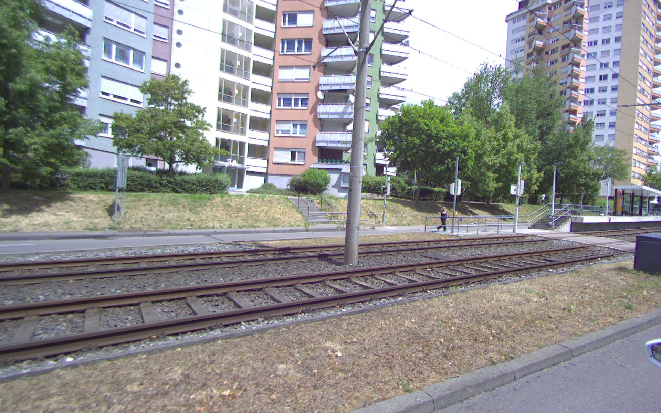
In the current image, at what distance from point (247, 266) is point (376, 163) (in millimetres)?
40212

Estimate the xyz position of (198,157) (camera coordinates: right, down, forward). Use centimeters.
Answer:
(-1058, -386, 2663)

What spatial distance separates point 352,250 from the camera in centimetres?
860

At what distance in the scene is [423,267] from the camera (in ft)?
28.2

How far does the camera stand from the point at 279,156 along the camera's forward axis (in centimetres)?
3566

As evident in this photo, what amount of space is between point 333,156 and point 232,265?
29.5m

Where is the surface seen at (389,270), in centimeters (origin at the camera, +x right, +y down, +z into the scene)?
(134, 138, 797)

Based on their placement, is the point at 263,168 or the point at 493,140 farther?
the point at 263,168

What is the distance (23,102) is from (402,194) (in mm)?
30936

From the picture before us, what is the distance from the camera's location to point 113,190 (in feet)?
58.6

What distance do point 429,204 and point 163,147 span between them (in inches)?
879

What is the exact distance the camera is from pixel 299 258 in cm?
890

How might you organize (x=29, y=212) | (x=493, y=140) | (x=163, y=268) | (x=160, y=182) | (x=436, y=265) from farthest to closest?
(x=493, y=140)
(x=160, y=182)
(x=29, y=212)
(x=436, y=265)
(x=163, y=268)

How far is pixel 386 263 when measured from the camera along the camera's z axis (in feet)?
29.4

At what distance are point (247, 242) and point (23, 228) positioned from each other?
31.2ft

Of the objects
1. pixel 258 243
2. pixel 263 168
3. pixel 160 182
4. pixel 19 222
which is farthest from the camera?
pixel 263 168

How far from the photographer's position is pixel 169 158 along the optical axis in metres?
24.3

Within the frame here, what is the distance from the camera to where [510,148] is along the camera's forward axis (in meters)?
33.9

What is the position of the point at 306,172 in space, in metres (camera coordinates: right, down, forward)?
(-2.50, -3.31, 32.21)

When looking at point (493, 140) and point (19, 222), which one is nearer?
point (19, 222)

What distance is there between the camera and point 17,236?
12.1 meters

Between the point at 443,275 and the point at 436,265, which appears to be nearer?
the point at 443,275

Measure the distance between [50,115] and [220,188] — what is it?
11.2 metres
